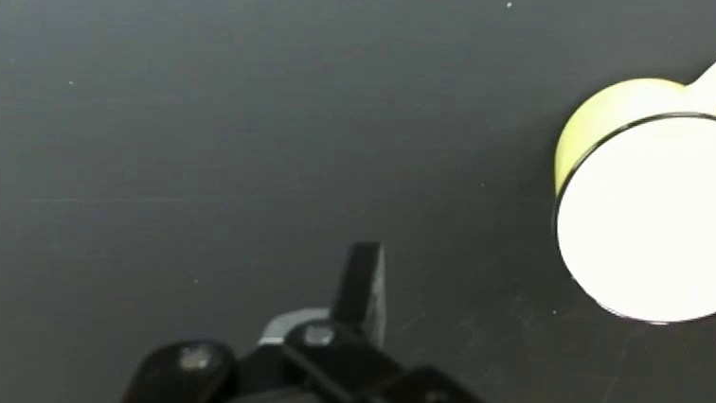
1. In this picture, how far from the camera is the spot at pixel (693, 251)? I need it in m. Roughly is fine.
It's about 0.26 meters away.
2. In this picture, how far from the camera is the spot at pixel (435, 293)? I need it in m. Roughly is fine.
It's about 0.40 meters away.
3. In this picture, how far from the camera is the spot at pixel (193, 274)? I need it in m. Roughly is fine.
It's about 0.43 meters away.
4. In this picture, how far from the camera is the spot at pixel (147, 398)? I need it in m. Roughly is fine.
It's about 0.10 meters away.
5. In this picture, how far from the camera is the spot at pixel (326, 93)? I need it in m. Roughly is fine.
It's about 0.37 meters away.
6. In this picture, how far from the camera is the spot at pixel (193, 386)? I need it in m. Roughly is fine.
It's about 0.10 meters away.
